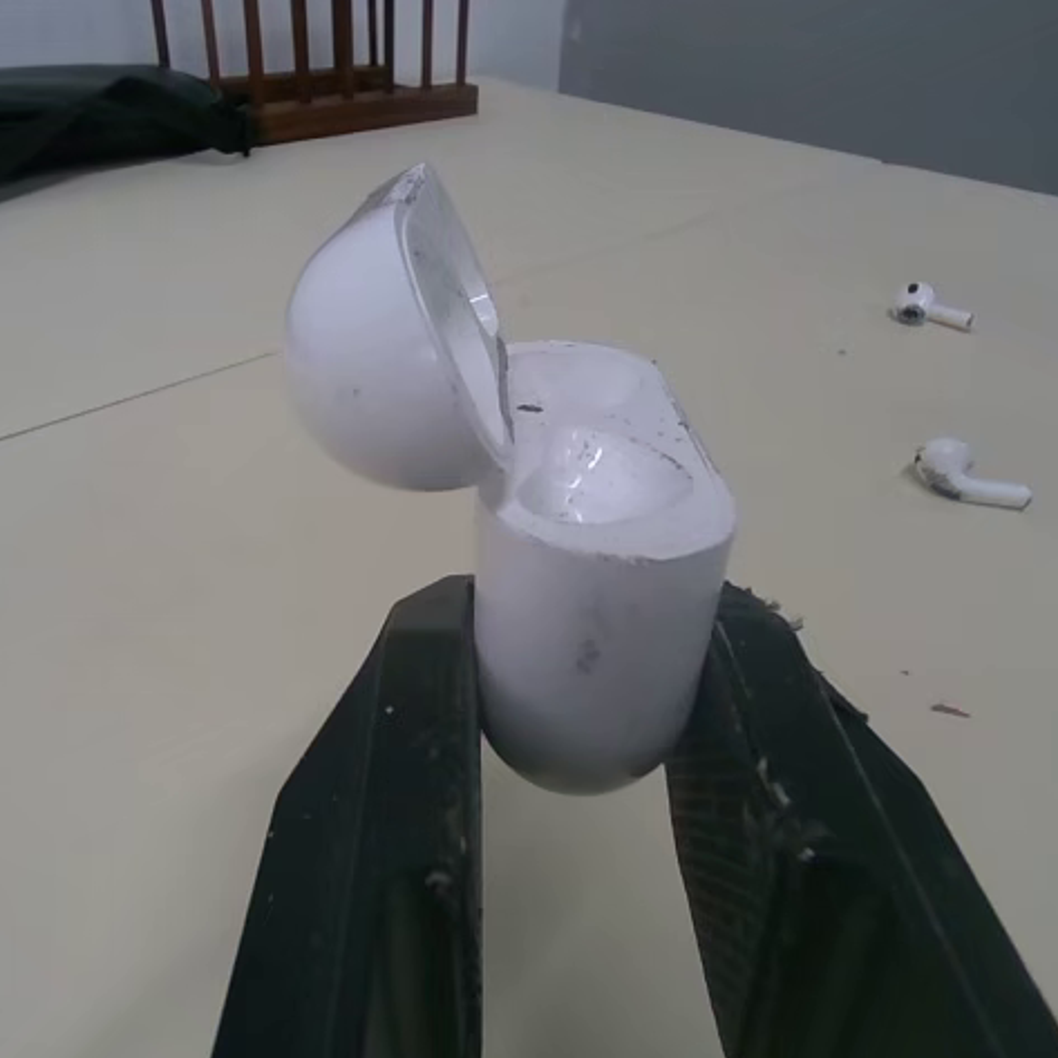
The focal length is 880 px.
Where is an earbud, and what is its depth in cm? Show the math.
Location: (940, 464)
Opposite edges: (921, 447), (1007, 507)
Size in pixels = √((1007 - 921)² + (507 - 447)²) = 105 px
True size ≈ 2.4 cm
Depth = focal length × true size / size in pixels = 880 × 2.4 / 105 = 20.1 cm
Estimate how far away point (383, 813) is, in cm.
6.1
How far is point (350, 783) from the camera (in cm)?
6.3
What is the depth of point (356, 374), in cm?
6.6
